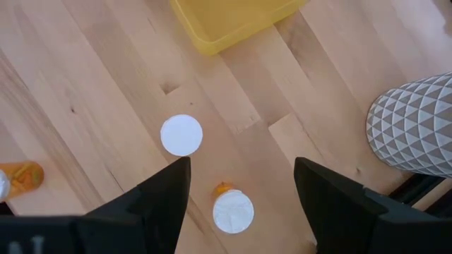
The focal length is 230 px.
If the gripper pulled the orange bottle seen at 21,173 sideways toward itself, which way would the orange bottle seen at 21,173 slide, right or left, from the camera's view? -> right
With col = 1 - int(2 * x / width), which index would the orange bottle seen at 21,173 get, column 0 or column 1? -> column 1
